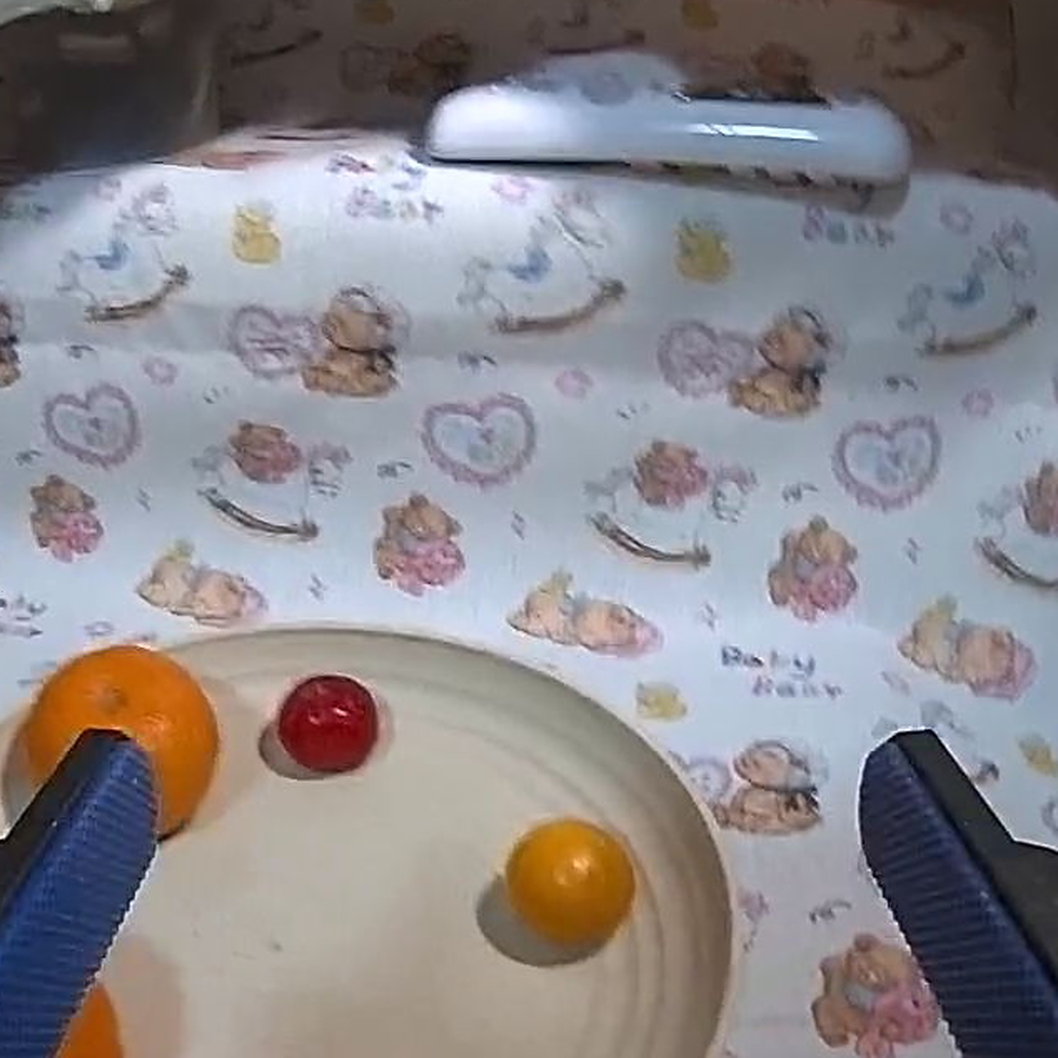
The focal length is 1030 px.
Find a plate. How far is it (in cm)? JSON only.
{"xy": [321, 937], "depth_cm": 21.1}
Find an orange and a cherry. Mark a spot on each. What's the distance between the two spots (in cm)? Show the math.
Orange: at (144, 695), depth ~ 23.1 cm
Cherry: at (329, 725), depth ~ 25.5 cm
Offset across the image ~ 4.3 cm
Depth offset = 25.5 - 23.1 = 2.4 cm
Straight-line distance = sqrt(offset across the image**2 + depth offset**2) = sqrt(4.3**2 + 2.4**2) = 4.9 cm
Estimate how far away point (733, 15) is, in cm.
37.3
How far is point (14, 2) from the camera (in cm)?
25.6
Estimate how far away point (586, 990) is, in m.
0.198
